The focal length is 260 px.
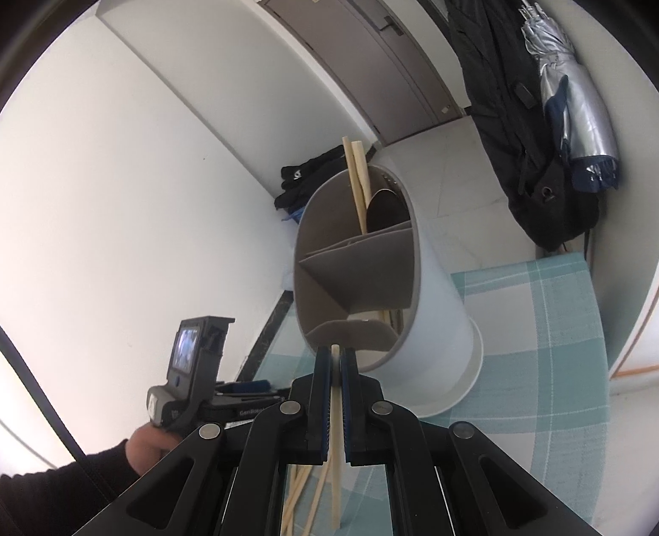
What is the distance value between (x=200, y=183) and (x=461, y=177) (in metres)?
1.277

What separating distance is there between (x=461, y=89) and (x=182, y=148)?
205.7 centimetres

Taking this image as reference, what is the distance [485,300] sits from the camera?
0.229 metres

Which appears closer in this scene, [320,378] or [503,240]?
[320,378]

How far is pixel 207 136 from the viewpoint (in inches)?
44.01

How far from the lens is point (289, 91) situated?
1.629 metres

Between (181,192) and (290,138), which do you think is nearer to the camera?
(181,192)

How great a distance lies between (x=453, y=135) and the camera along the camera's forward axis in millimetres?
1612

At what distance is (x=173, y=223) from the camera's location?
97.5 cm

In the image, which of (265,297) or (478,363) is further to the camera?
(265,297)

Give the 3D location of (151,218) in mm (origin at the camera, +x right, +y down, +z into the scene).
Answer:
(-744, -220, 907)

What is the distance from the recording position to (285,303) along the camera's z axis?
130.7cm

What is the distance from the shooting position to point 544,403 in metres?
0.125

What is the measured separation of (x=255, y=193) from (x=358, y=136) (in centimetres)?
137.3

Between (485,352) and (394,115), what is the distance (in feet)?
7.887

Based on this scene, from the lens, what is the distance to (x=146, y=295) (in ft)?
2.808

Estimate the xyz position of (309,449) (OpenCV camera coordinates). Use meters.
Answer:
(-0.006, 0.052, 0.063)
